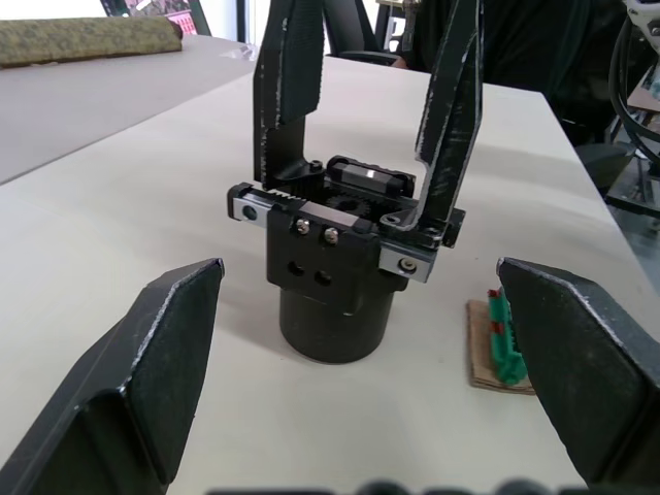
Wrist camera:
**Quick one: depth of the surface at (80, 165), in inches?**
It's about 11.1 inches away.

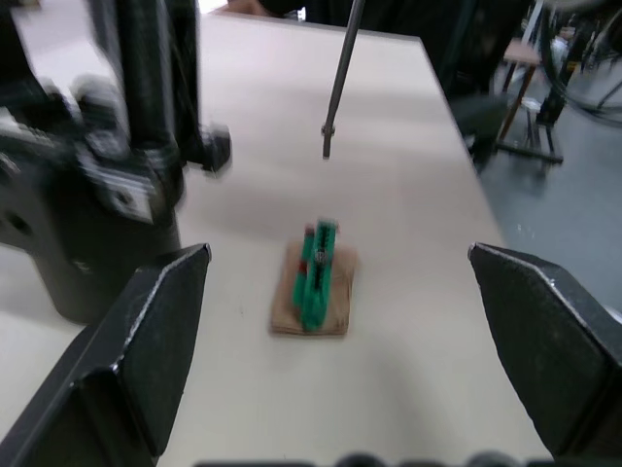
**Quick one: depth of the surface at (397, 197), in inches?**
It's about 8.6 inches away.

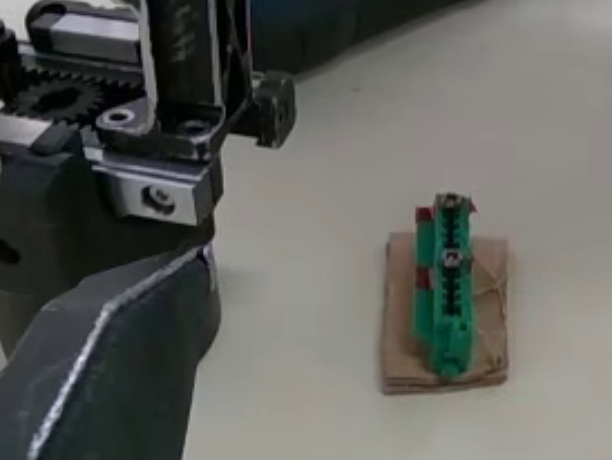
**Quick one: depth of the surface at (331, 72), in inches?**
It's about 11.7 inches away.

